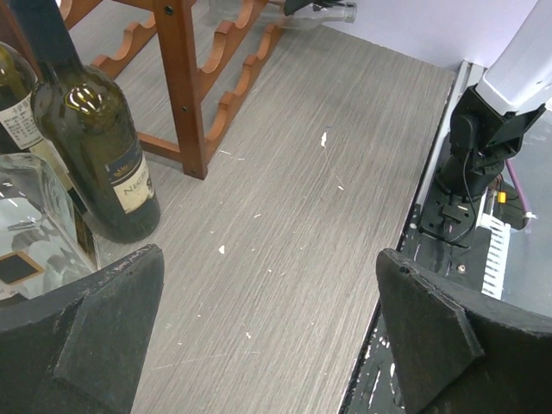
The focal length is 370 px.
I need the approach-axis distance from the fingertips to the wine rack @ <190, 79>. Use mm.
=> 254 mm
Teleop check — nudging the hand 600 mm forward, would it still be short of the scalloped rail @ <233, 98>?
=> No
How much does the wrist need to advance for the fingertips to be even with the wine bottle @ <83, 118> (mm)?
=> 160 mm
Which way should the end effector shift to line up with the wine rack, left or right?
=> Left
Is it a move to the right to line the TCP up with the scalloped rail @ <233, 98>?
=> No
